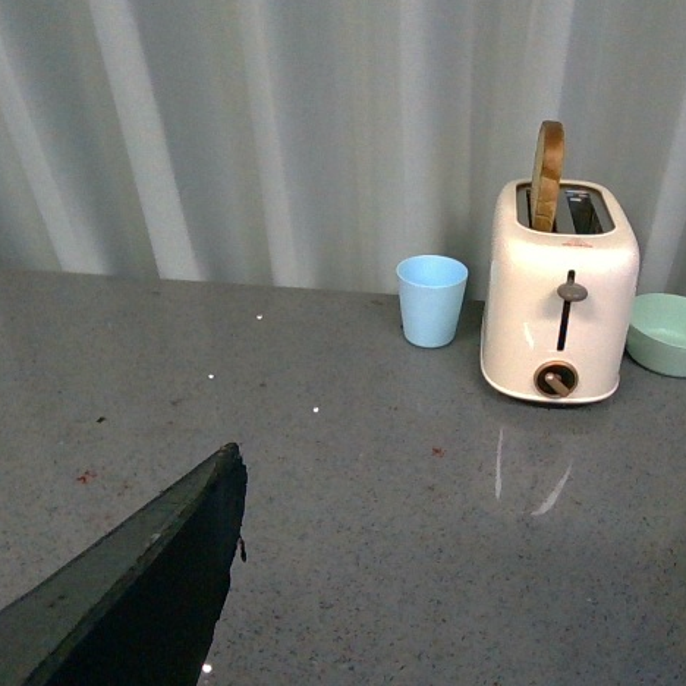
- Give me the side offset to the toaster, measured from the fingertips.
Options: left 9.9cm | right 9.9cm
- right 9.9cm
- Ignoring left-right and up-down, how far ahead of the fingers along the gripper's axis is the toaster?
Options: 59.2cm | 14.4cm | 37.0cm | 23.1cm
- 37.0cm
